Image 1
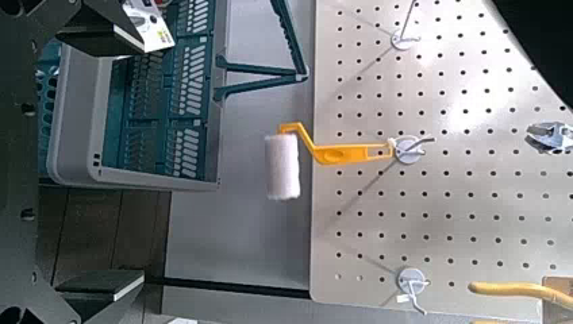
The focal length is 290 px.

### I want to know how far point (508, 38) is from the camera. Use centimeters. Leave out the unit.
40.7

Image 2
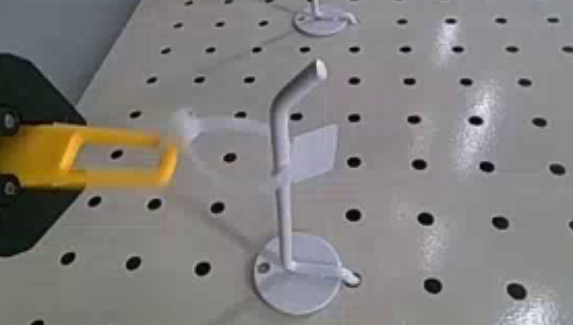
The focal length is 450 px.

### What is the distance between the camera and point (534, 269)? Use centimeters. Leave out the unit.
16.7

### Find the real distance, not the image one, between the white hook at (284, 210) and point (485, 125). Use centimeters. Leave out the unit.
12.9

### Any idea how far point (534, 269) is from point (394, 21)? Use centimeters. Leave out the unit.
17.0

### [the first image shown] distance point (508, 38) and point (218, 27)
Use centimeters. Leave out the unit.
40.5

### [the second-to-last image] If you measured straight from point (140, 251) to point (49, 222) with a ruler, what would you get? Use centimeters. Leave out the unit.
15.9

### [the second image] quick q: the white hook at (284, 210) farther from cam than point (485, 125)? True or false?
false

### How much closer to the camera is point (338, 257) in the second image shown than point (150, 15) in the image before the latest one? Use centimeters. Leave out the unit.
20.6

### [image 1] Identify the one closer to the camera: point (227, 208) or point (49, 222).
point (49, 222)

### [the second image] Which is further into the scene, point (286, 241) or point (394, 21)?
point (394, 21)

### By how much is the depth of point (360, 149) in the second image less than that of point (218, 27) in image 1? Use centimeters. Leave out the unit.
18.3

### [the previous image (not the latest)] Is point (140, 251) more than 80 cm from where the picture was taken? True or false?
false

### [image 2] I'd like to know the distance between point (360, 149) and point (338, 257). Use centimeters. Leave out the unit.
5.9

